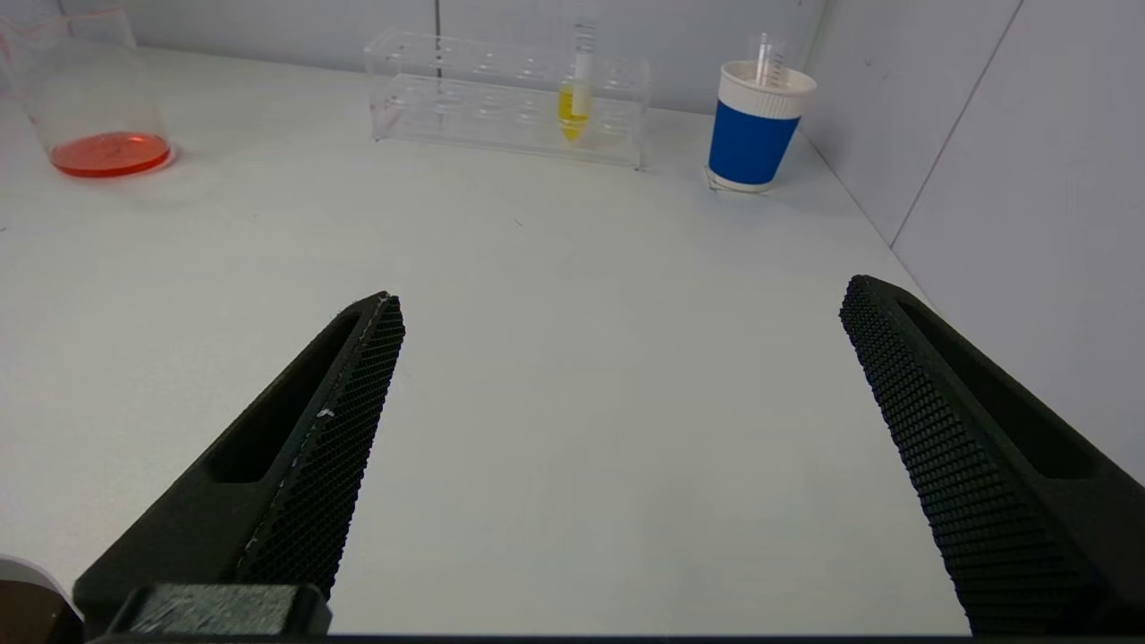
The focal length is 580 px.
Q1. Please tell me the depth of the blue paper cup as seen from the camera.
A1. 46.5 centimetres

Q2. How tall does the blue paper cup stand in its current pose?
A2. 9.0 centimetres

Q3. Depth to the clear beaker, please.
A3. 36.8 centimetres

